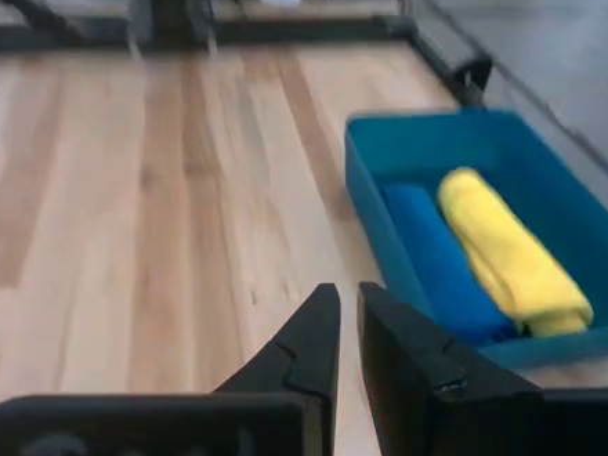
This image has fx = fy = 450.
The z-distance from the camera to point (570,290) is 307mm.
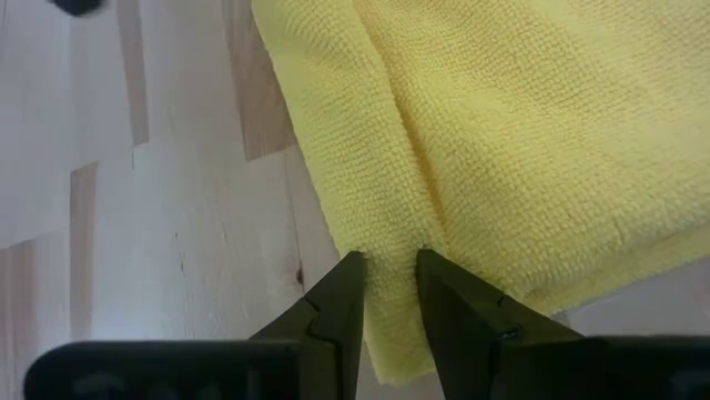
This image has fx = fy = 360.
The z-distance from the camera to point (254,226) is 139mm.
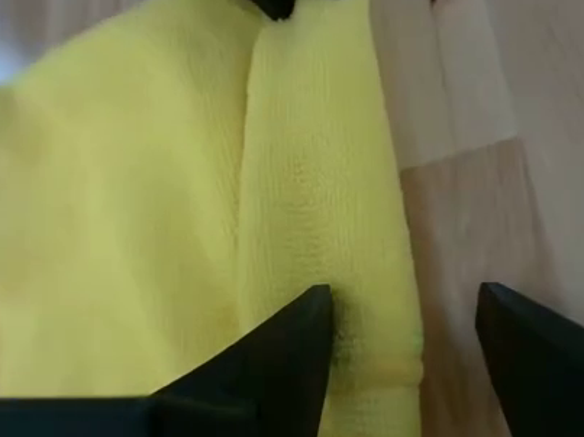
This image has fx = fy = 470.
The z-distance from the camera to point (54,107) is 172mm.
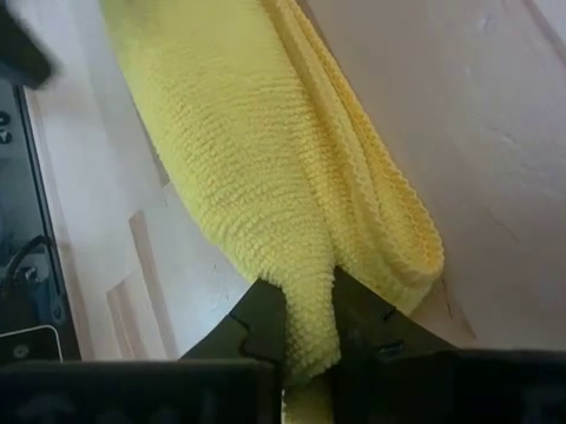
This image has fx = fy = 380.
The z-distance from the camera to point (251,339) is 63mm.
